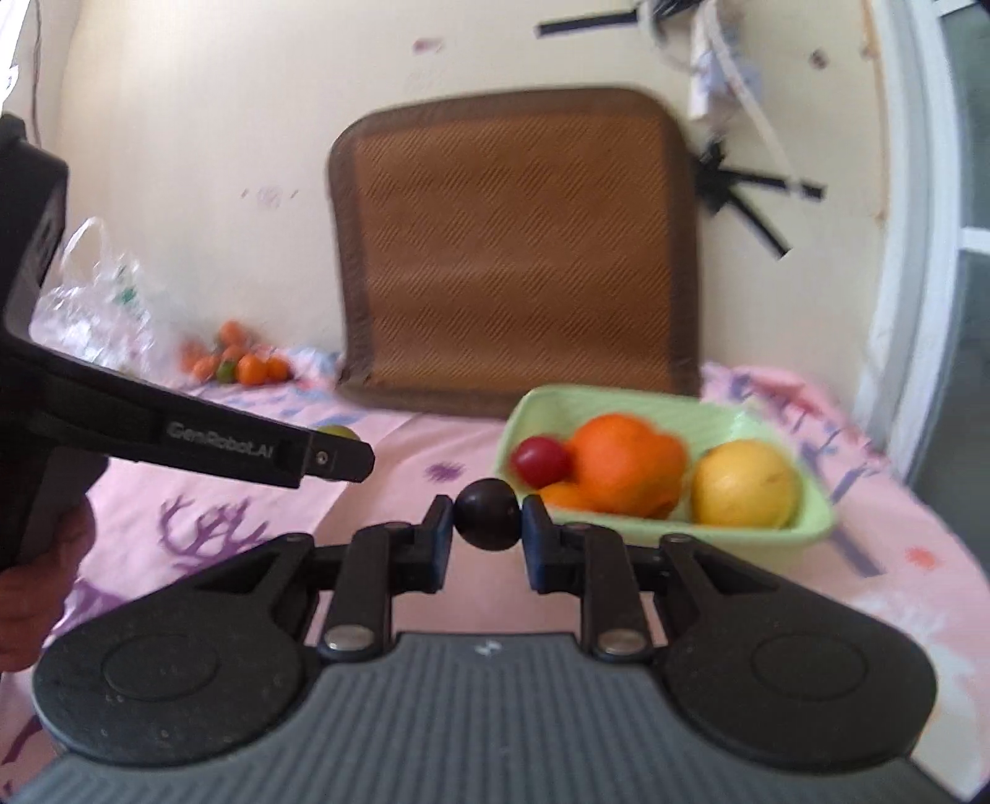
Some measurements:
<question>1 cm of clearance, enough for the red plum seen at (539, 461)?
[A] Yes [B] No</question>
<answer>B</answer>
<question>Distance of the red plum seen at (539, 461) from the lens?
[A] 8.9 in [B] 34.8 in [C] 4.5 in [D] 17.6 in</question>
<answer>A</answer>
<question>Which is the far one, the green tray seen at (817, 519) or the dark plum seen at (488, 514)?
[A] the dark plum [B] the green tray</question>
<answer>B</answer>
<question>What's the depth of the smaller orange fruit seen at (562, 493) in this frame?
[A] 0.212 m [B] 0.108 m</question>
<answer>A</answer>
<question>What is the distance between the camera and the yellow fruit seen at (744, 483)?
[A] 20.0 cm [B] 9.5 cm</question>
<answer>A</answer>
